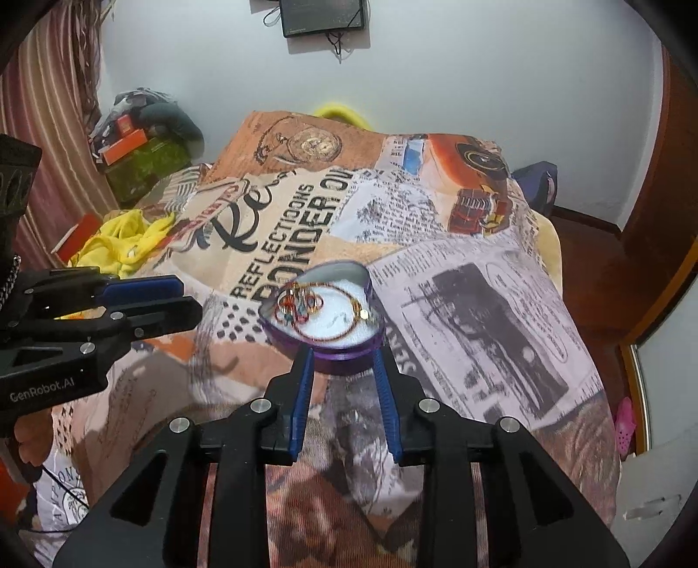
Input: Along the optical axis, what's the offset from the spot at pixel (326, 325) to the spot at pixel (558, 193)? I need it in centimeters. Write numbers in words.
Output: ninety-nine centimetres
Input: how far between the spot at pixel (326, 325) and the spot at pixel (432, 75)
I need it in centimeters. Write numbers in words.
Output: one hundred thirty-six centimetres
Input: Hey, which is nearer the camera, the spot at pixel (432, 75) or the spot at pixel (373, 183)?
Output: the spot at pixel (373, 183)
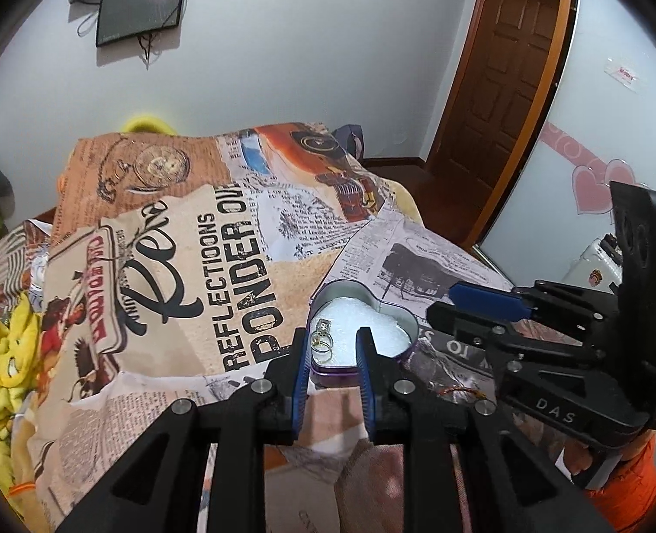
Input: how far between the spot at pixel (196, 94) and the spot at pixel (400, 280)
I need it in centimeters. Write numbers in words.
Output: one hundred twenty-nine centimetres
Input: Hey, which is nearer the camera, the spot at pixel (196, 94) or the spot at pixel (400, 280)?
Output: the spot at pixel (400, 280)
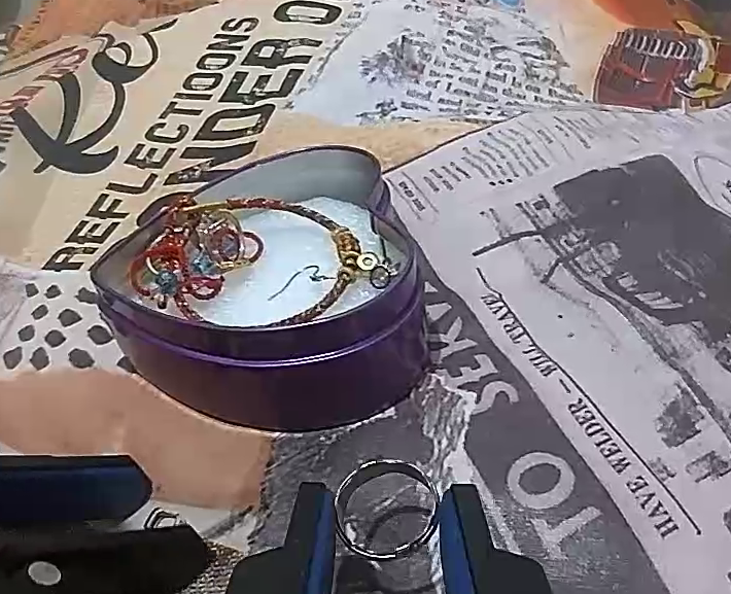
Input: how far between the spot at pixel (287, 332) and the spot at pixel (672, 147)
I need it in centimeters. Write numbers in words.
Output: twenty centimetres
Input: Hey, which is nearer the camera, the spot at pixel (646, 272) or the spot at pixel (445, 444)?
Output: the spot at pixel (445, 444)
